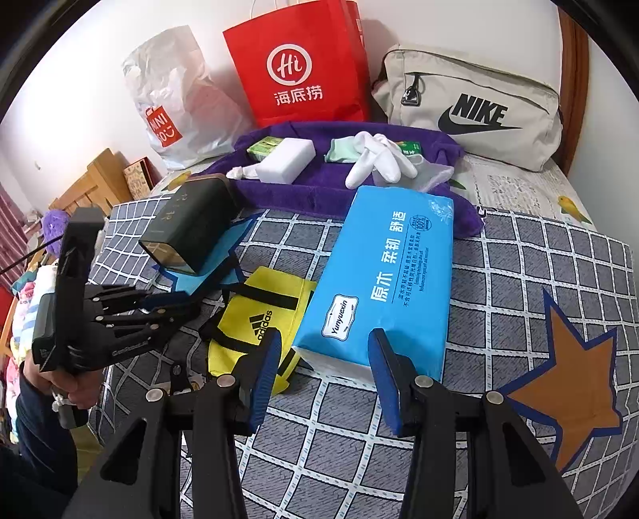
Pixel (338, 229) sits 264 millimetres from the camera.
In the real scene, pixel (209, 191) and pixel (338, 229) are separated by 162 millimetres, point to point.
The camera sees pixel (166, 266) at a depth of 275 millimetres.
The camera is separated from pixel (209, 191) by 263 millimetres.
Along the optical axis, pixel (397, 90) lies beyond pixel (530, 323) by 162 millimetres.
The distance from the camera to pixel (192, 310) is 222 millimetres.
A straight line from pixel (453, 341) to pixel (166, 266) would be 332 millimetres long.
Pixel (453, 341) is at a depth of 169 millimetres.
